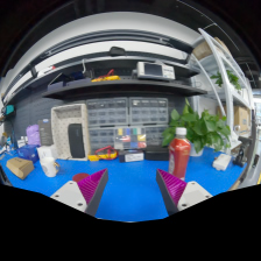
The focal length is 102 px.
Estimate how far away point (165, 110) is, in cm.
68.2
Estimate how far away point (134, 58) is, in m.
0.569
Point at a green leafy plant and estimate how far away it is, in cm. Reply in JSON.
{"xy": [207, 126], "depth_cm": 33.6}
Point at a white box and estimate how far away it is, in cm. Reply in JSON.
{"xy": [134, 155], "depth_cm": 56.5}
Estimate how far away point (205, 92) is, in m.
0.560
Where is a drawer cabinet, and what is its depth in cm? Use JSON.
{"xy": [126, 120], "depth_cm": 65.8}
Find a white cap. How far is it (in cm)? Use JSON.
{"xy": [181, 132], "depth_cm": 26.6}
